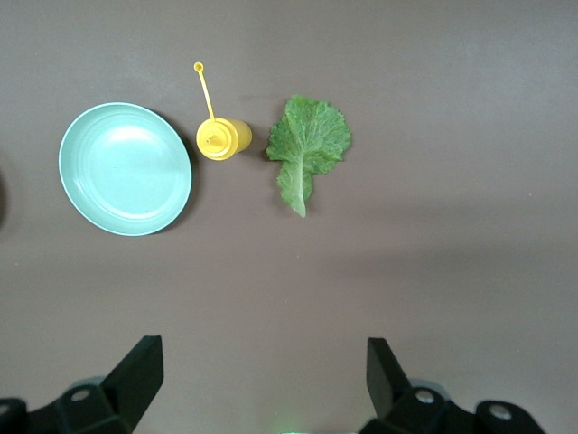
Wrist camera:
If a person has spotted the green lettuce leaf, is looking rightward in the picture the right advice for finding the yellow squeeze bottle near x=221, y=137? no
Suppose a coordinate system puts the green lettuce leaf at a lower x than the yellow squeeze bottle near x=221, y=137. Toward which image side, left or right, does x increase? left
